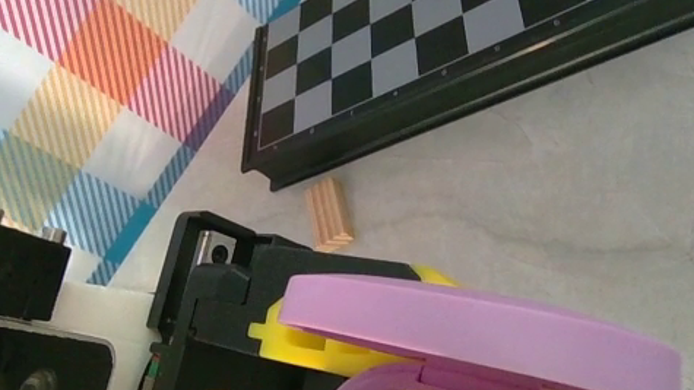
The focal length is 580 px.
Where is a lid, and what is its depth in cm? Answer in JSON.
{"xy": [580, 357], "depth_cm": 6.6}
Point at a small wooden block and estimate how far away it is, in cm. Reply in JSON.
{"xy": [328, 205], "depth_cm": 46.6}
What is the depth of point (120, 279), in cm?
64.1
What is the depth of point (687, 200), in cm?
31.2
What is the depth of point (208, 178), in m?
0.616
